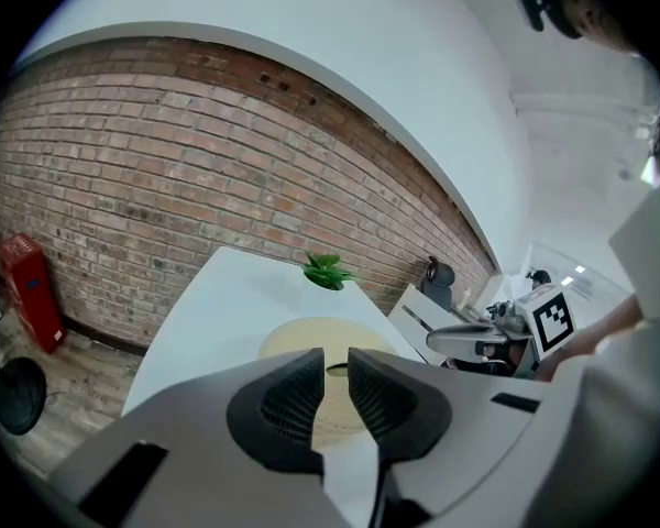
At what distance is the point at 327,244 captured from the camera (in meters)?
0.734

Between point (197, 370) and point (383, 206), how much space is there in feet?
2.786

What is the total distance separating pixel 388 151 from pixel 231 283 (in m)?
0.808

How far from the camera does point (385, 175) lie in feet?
2.281

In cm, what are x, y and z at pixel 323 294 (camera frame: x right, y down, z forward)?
(-1.3, 6.7, 36.4)

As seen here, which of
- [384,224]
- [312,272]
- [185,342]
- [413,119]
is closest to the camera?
[185,342]

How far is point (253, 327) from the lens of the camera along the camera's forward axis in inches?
11.97

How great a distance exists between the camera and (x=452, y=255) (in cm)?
117.4

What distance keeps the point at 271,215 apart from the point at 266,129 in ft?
1.017

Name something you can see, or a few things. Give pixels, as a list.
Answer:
- box (29,294)

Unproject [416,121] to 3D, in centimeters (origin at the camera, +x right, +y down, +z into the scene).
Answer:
(34.1, -57.2, 50.0)

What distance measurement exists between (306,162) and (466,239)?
1.406 m

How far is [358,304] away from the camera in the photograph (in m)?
0.589

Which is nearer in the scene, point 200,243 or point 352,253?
point 200,243

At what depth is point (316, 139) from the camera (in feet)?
1.763

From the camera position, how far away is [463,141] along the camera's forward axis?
61.5 cm

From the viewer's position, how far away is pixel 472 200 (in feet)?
2.687

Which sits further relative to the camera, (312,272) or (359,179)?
(359,179)
